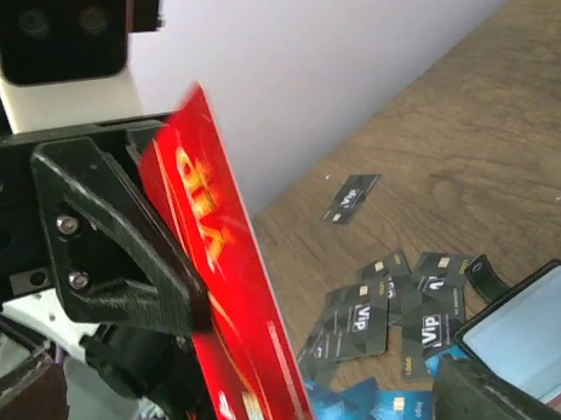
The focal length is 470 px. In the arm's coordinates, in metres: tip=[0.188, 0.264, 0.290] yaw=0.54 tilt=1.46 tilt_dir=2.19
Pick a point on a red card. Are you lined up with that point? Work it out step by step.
Red card: pixel (246, 357)
Spot straight below the gripper: (277, 410)
Gap right in the image ≈ -0.006 m
Gap up in the image ≈ 0.014 m
Image right, in the arm's axes = (cos(yaw), sin(yaw)) = (cos(0.54), sin(0.54)) = (0.858, 0.514)
Image up, in the arm's axes = (-sin(yaw), cos(yaw)) = (-0.514, 0.858)
Move = gap right · image right + gap up · image up = -0.006 · (0.858, 0.514) + 0.014 · (-0.514, 0.858) = (-0.012, 0.009) m
Target = tip + move = (0.188, 0.264) + (-0.012, 0.009) = (0.176, 0.273) m
Distance to move = √((-0.012)² + 0.009²) = 0.015 m
Lined up (within 0.02 m)? 0.015 < 0.02, so yes
